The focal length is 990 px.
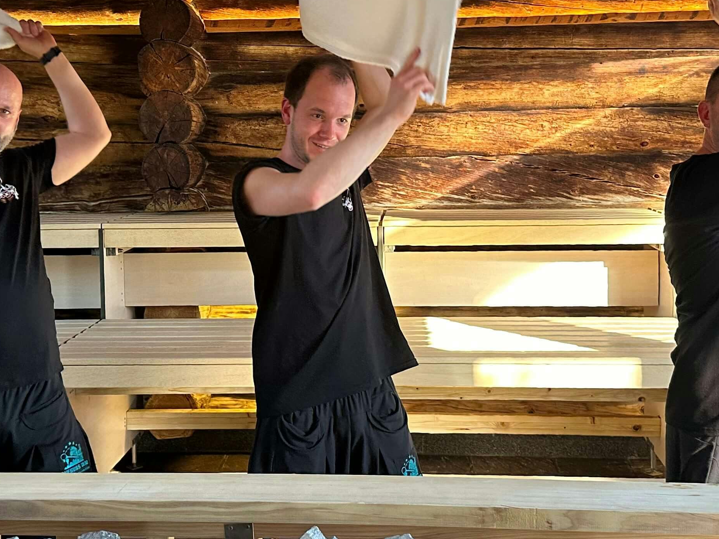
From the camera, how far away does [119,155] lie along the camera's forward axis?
5.06 metres

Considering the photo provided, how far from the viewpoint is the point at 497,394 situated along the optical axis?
15.4ft

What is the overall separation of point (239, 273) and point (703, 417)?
8.64ft

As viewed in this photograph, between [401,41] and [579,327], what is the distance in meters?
2.43

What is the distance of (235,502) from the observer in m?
1.66

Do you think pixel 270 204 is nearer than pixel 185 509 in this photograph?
No

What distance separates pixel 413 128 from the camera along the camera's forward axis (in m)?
4.99

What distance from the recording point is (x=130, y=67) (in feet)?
16.4

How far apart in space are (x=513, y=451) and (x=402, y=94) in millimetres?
3559

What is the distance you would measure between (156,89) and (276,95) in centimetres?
62

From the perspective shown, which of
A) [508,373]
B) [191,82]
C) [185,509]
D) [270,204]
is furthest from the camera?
[191,82]

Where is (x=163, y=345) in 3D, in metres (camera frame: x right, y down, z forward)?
(-0.76, 0.29, 3.86)

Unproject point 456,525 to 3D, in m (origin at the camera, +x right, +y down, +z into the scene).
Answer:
(0.15, 0.41, 1.64)

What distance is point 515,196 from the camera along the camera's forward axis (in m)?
5.04

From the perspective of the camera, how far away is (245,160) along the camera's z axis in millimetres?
5066

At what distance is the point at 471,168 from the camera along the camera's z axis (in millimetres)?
5032

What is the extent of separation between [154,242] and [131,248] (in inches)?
6.7

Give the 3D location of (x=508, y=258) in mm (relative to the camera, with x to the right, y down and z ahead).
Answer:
(689, -57, 4637)

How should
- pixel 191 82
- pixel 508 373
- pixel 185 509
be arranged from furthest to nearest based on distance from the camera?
1. pixel 191 82
2. pixel 508 373
3. pixel 185 509

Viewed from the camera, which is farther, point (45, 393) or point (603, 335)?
point (603, 335)

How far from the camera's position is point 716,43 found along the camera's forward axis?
4860 mm

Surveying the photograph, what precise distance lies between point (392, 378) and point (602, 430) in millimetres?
1982

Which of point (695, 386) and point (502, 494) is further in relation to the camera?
point (695, 386)
